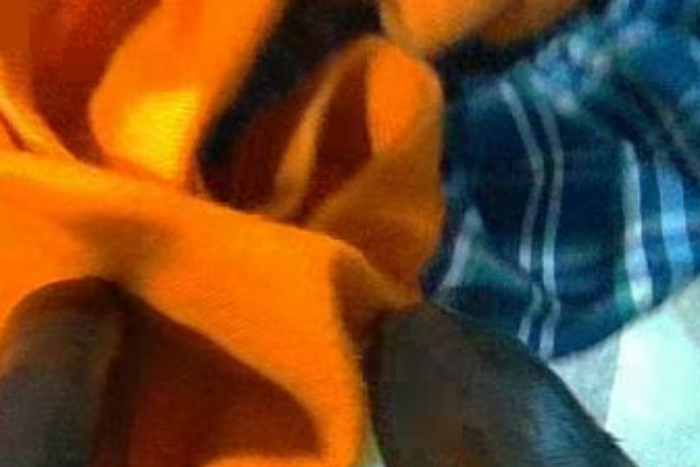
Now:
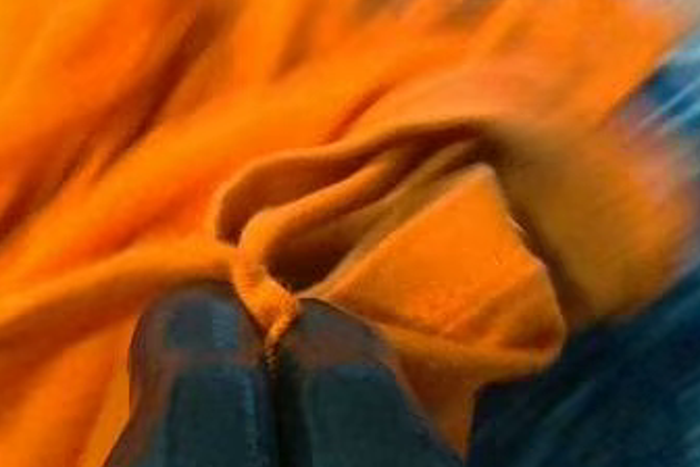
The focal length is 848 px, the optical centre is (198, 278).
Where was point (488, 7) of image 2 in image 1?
out of view
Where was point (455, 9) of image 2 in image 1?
out of view
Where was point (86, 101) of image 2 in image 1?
out of view
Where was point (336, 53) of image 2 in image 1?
out of view
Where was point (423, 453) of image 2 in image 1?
on the gripper
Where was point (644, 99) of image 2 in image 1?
out of view
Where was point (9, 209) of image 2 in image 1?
out of view
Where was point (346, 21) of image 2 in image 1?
out of view
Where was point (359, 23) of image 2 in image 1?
out of view
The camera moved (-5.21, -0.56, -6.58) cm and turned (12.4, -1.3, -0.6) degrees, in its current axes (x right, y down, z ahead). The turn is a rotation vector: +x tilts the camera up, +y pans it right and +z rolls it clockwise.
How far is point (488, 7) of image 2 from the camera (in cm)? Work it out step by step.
In image 1: out of view, so can't triangulate
Depth ≈ 18.9 cm
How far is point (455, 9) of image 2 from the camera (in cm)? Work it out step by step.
In image 1: out of view, so can't triangulate
Depth ≈ 18.7 cm
